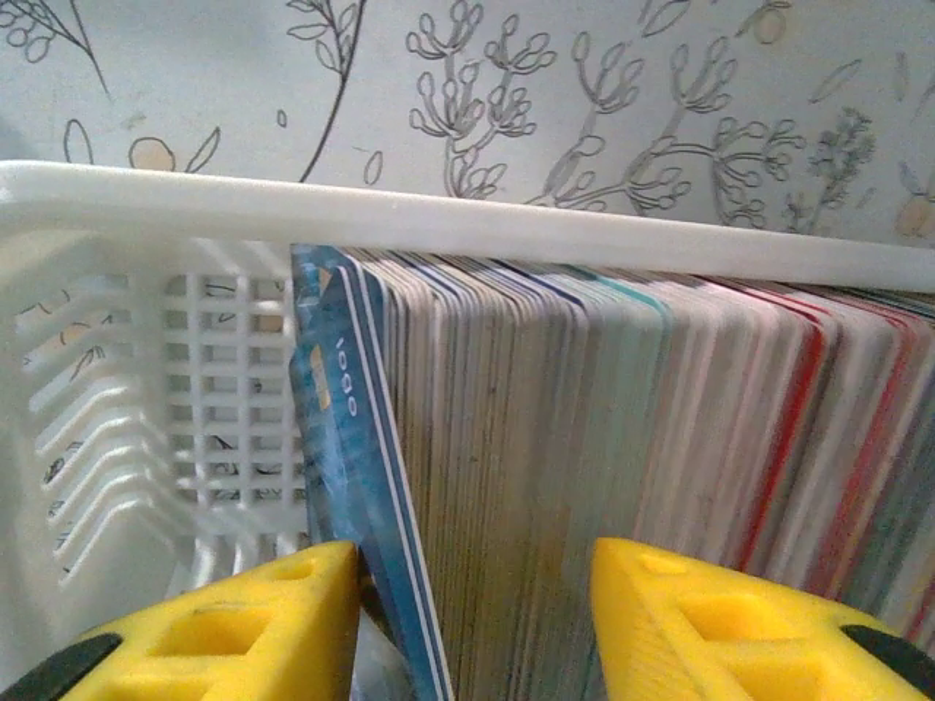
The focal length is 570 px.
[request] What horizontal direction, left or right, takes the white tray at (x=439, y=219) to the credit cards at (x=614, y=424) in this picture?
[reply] Right.
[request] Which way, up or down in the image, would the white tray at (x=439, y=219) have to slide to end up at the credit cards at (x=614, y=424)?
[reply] Down.
